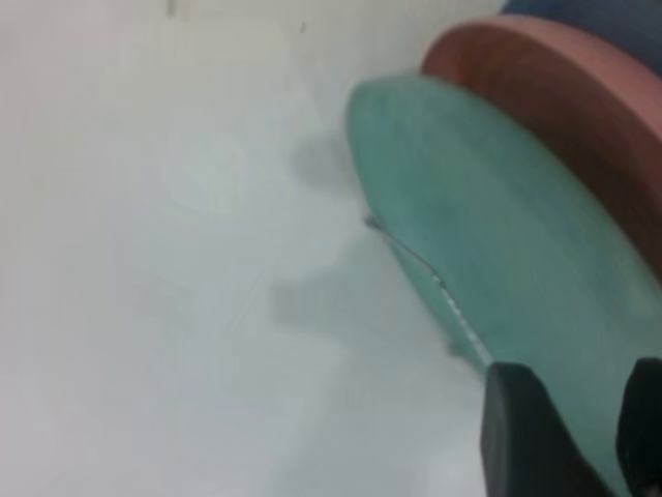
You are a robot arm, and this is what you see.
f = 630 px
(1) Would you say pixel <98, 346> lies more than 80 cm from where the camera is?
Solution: nope
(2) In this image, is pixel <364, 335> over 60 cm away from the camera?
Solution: nope
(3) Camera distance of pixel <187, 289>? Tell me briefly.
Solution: The depth of pixel <187, 289> is 34.1 cm.
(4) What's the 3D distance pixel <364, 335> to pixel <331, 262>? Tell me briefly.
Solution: Measured point to point, pixel <364, 335> and pixel <331, 262> are 4.5 cm apart.
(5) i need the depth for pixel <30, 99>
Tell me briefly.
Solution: The depth of pixel <30, 99> is 32.3 cm.
